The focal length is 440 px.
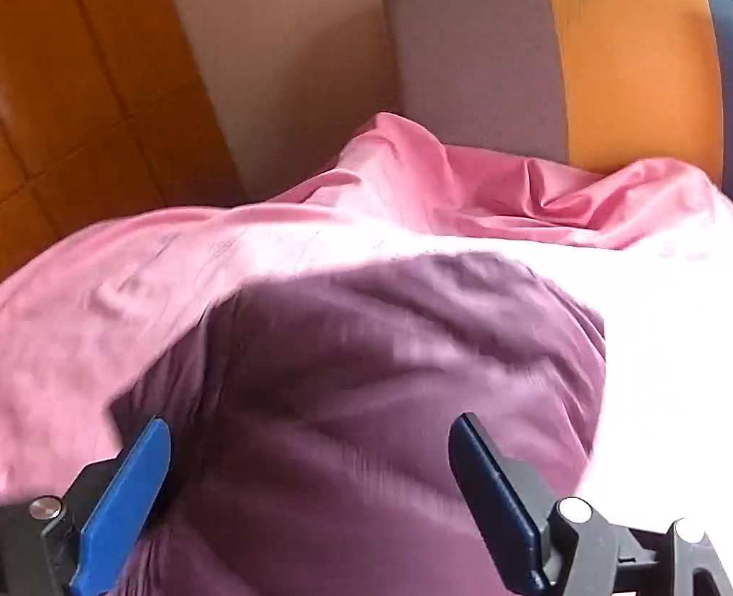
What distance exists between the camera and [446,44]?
78.1 cm

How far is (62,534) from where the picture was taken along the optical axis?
0.192 feet

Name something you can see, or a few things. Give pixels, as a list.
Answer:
- jacket (365, 474)

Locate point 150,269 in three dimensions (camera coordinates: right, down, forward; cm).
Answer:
(-28.2, -3.9, 53.4)

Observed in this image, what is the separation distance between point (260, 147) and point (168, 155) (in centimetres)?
32.5

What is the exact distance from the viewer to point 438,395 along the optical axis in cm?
22.9

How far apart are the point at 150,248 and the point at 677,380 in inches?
25.17

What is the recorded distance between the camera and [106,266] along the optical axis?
1.897ft

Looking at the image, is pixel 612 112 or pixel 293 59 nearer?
pixel 612 112

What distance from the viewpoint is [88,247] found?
63.3 centimetres

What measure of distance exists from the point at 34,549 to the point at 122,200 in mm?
1416

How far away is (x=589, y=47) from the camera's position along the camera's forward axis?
1.992 feet

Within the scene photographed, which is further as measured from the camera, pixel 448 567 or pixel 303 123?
pixel 303 123

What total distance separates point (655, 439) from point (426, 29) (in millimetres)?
837

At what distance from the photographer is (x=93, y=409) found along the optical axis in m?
0.348

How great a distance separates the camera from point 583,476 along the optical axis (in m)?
0.216

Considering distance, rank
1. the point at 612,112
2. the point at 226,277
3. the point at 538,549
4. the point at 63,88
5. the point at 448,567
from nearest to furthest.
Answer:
the point at 538,549 < the point at 448,567 < the point at 226,277 < the point at 612,112 < the point at 63,88

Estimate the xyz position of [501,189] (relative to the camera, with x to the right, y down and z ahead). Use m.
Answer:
(0.262, -0.206, 0.812)
